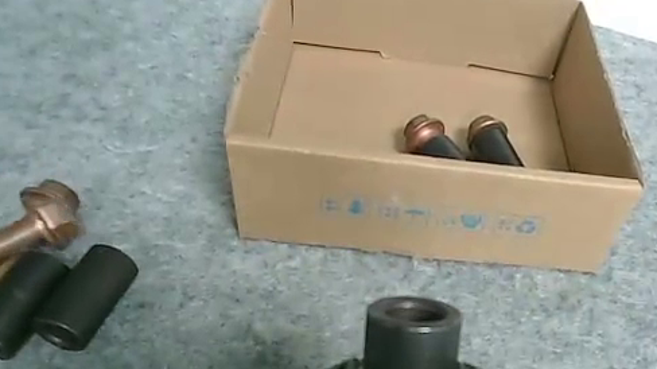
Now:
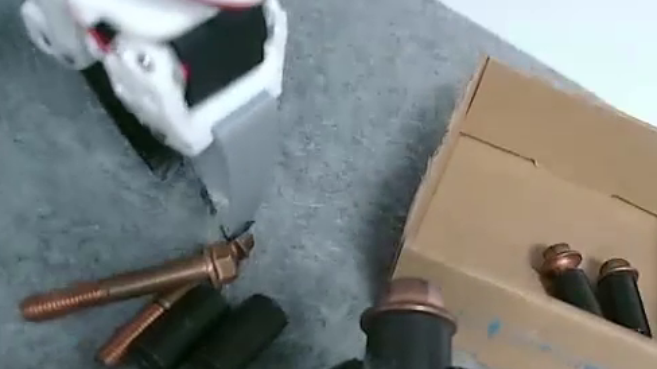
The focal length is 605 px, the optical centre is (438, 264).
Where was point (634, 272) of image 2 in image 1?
[501, 125]
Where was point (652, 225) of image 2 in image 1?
[515, 83]
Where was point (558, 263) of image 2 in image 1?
[419, 136]
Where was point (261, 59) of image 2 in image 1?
moved
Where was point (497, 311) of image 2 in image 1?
[354, 187]
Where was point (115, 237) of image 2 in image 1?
out of view
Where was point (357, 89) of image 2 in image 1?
[171, 28]
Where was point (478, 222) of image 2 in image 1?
[333, 123]
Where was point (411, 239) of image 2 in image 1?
[235, 135]
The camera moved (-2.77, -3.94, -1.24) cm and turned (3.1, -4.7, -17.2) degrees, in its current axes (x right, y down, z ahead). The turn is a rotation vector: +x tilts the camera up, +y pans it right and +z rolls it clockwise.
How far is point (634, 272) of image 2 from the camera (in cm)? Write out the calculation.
Match in image 1: (501, 125)
Lens distortion: small
Corrected for the turn = (501, 125) rotated by (-3.1, 4.7, 17.2) degrees = (584, 189)
Shift in y = 189 − 272 = -83 px
Pixels from centre = 189 − 264 = -75 px
Depth = (focal length × move down − pixels from centre × move ahead) ÷ shift = (605 × (-3.94) − (-75) × (-1.24)) ÷ (-83) = (-2383.7 − 93) ÷ (-83) = -2476.7 ÷ (-83) = 29.8 cm
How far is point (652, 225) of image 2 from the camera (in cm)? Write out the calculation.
Match in image 1: (515, 83)
Lens distortion: small
Corrected for the turn = (515, 83) rotated by (-3.1, 4.7, 17.2) degrees = (610, 153)
Shift in y = 153 − 225 = -72 px
Pixels from centre = 153 − 264 = -111 px
Depth = (focal length × move down − pixels from centre × move ahead) ÷ shift = (605 × (-3.94) − (-111) × (-1.24)) ÷ (-72) = (-2383.7 − 137.64) ÷ (-72) = -2521.34 ÷ (-72) = 35.0 cm
